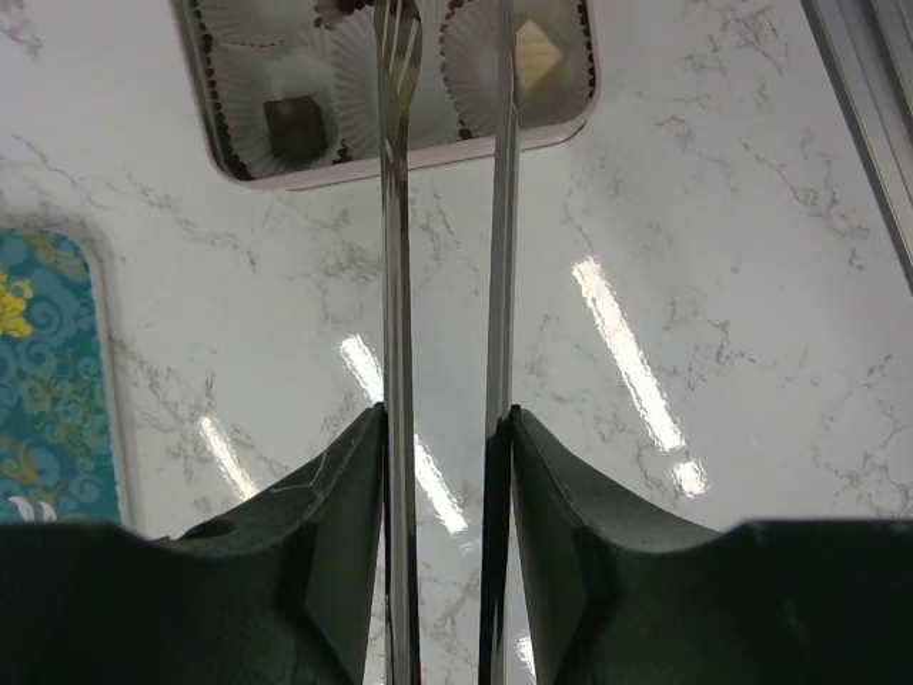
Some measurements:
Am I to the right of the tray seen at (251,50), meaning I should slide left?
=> yes
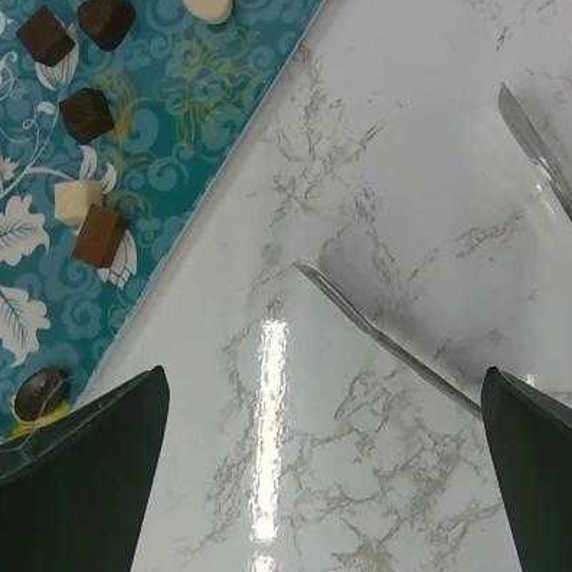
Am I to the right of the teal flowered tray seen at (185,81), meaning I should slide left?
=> yes
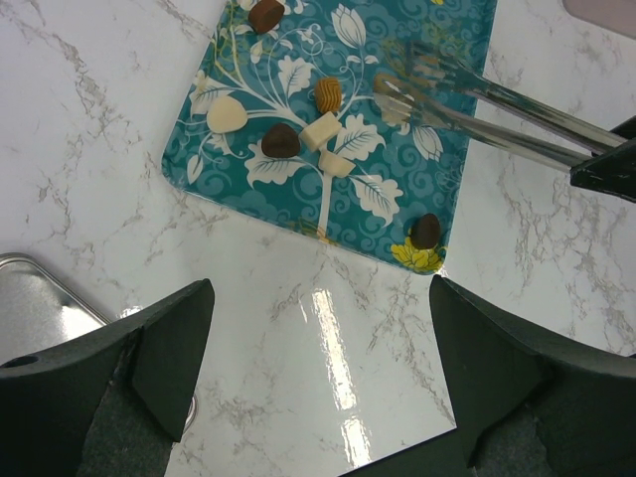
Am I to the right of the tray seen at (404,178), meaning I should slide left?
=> no
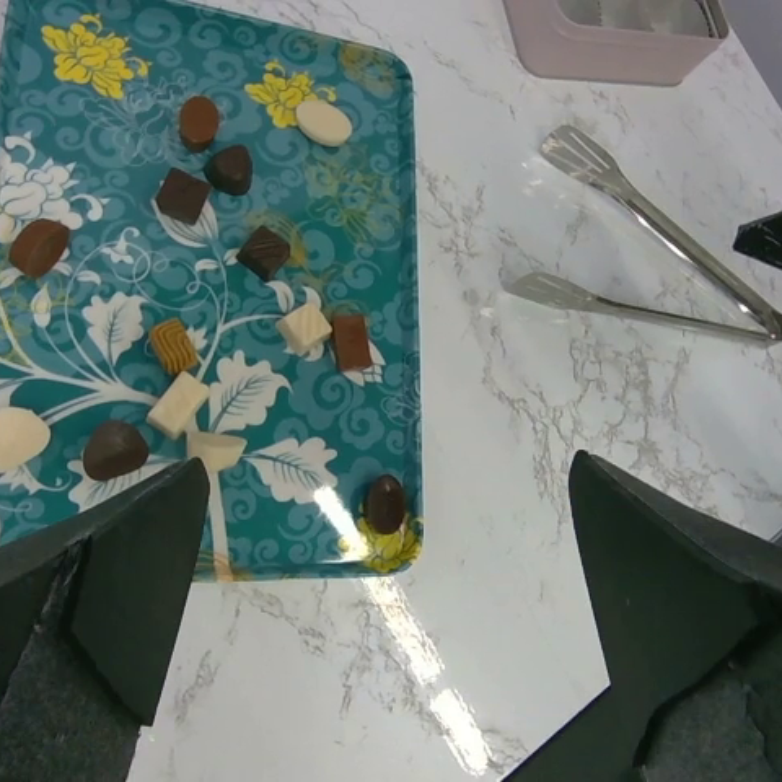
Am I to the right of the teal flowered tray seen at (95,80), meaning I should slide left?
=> yes
